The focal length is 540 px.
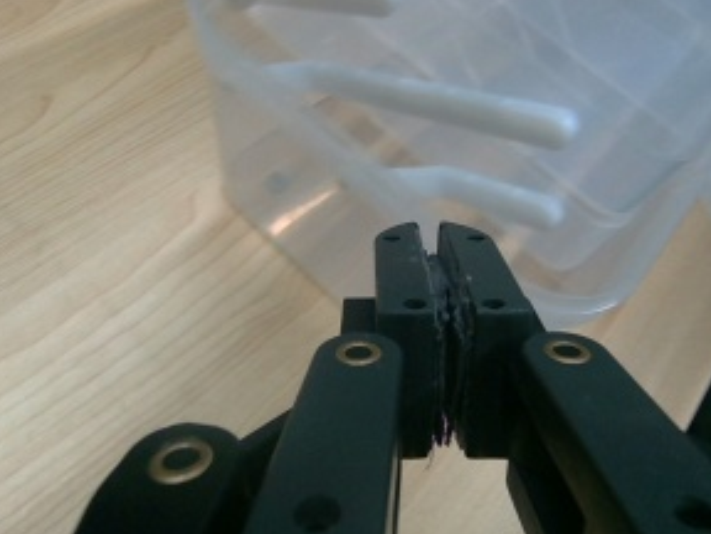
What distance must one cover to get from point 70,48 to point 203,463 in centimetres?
32.1

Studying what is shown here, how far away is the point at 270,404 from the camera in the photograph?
23.0 centimetres

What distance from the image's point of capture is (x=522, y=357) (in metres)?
0.075

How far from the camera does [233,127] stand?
0.230 metres

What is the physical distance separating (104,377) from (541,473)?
0.202 m

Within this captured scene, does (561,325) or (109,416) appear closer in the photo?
(561,325)

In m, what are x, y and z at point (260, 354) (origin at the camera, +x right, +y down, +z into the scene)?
(-0.042, 0.039, 0.240)

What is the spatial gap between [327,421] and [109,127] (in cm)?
27.2

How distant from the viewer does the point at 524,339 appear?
0.082 metres

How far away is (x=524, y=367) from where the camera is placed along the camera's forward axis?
0.242 ft

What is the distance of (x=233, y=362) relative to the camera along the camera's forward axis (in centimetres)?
23.7

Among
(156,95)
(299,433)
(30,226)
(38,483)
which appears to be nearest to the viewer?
(299,433)

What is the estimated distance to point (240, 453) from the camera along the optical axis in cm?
6.3

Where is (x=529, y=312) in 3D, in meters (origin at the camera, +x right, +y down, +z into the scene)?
(0.027, 0.007, 0.082)

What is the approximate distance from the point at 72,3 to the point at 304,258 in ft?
0.725

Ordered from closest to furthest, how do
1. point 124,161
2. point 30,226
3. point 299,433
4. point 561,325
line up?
point 299,433
point 561,325
point 30,226
point 124,161

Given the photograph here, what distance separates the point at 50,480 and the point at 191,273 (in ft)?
0.325

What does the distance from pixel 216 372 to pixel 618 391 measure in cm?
19.5

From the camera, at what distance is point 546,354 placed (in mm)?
74

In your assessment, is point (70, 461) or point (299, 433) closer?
point (299, 433)

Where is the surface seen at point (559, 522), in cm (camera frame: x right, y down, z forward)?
(2.6, 3.3, 6.7)

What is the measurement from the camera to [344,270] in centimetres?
23.5

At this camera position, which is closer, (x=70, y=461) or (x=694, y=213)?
(x=70, y=461)
